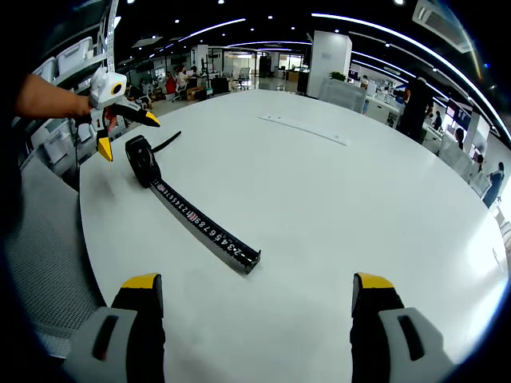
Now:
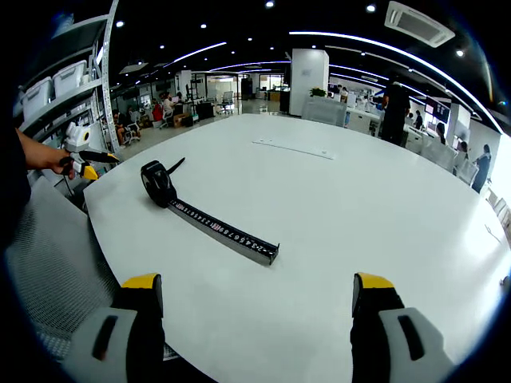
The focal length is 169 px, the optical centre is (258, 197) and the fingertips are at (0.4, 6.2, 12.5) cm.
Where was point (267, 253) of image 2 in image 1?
[245, 260]
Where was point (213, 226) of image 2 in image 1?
[189, 215]
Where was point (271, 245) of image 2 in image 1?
[252, 250]
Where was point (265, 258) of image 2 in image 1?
[241, 265]
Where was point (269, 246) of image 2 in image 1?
[249, 251]
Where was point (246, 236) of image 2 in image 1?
[223, 233]
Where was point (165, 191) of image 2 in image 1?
[148, 170]
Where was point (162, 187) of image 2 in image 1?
[144, 165]
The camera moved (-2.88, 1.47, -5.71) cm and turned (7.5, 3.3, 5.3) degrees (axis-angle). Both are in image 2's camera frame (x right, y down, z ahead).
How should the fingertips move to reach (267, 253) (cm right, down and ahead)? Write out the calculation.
Same point in image 1: (245, 260)
Lens distortion: small
Without the rotation = (245, 260) rotated by (-7.5, -3.3, -5.3) degrees = (241, 289)
Shift in y = 289 - 253 = 36 px
Pixels from centre = 289 - 197 = 92 px
Depth = (focal length * move down - pixels from centre * move ahead) / shift = (169 * 1.47 - 92 * (-5.71)) / 36 = (248.43 - (-525.32)) / 36 = 773.75 / 36 = 21.5 cm
Right of the camera ≈ 1.2 cm
Down from the camera ≈ 7.5 cm
Offset = (right, down, depth) - fingertips = (1.2, 7.5, 21.5) - (0.4, 6.2, 12.5) = (0.8, 1.3, 9.0) cm
Would the fingertips close on that exact spot? no
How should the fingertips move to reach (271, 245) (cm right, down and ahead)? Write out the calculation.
Same point in image 1: (252, 250)
Lens distortion: small
Without the rotation = (252, 250) rotated by (-7.5, -3.3, -5.3) degrees = (248, 276)
Shift in y = 276 - 245 = 31 px
Pixels from centre = 276 - 197 = 79 px
Depth = (focal length * move down - pixels from centre * move ahead) / shift = (169 * 1.47 - 79 * (-5.71)) / 31 = (248.43 - (-451.09)) / 31 = 699.52 / 31 = 22.6 cm
Right of the camera ≈ 1.8 cm
Down from the camera ≈ 6.6 cm
Offset = (right, down, depth) - fingertips = (1.8, 6.6, 22.6) - (0.4, 6.2, 12.5) = (1.4, 0.4, 10.1) cm
Would the fingertips close on that exact spot? no
